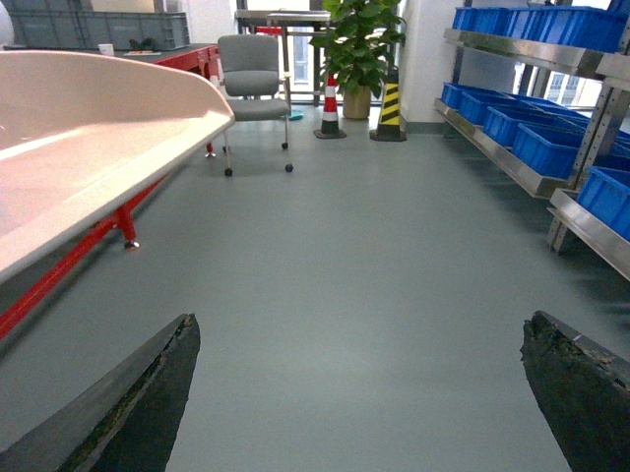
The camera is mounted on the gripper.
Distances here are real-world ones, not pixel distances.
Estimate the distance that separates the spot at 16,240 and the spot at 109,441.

14.9 centimeters

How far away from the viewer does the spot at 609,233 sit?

149.6 centimeters

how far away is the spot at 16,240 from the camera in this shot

17.0 centimeters

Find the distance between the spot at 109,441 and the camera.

6.4 centimeters

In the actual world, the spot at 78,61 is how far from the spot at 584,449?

37.2 centimeters

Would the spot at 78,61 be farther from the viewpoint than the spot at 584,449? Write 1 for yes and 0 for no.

1

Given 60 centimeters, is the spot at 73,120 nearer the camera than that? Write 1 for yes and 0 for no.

1

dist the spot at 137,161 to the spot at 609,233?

175.1 centimeters

